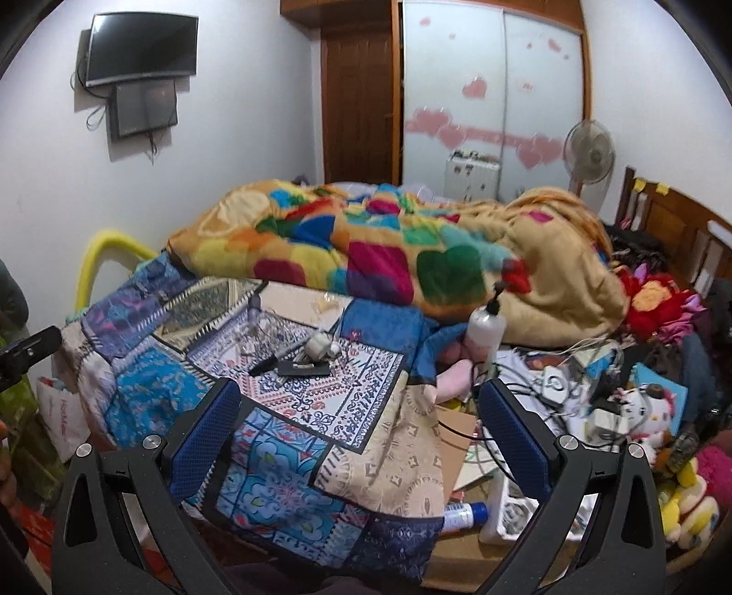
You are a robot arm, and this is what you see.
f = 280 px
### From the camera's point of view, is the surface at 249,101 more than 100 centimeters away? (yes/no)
Yes.

